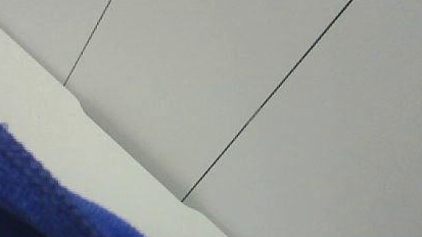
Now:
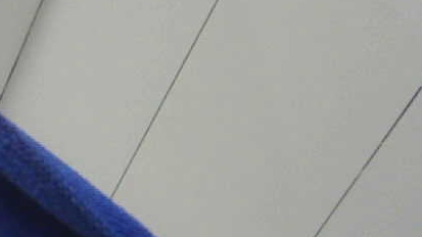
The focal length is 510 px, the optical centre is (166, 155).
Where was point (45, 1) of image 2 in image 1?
out of view
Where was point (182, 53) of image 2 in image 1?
out of view
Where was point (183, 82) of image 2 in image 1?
out of view
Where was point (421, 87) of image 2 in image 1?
out of view
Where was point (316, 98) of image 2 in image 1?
out of view
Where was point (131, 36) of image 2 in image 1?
out of view
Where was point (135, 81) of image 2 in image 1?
out of view
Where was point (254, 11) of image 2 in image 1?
out of view
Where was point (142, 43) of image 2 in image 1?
out of view
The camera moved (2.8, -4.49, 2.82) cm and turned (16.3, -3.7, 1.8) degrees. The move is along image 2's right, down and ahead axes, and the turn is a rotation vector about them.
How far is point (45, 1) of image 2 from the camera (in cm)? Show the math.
Match in image 1: out of view, so can't triangulate
Depth by eye ≈ 66.3 cm
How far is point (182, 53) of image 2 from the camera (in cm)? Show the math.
Match in image 1: out of view, so can't triangulate
Depth by eye ≈ 64.5 cm
